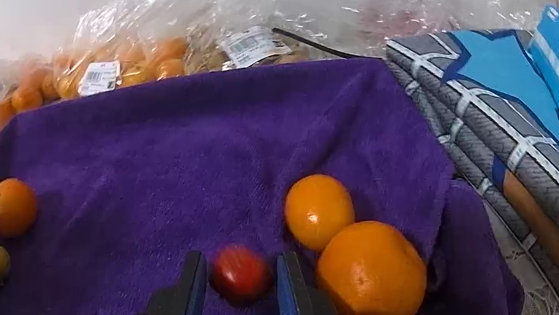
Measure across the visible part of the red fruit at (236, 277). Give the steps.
Physical size ≈ 2.0 cm
Edges: (220, 294), (258, 256)
Size in pixels = sqrt((258 - 220)^2 + (294 - 256)^2) = 54 px
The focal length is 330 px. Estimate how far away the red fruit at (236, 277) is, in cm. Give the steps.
Distance = focal length * physical size / size in pixels = 330 * 2.0 / 54 = 12.2 cm
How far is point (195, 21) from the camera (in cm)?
30.9
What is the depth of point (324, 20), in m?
0.271
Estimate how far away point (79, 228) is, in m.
0.189
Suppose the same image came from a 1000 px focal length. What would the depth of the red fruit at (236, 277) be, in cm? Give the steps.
Distance = focal length * physical size / size in pixels = 1000 * 2.0 / 54 = 37.0 cm
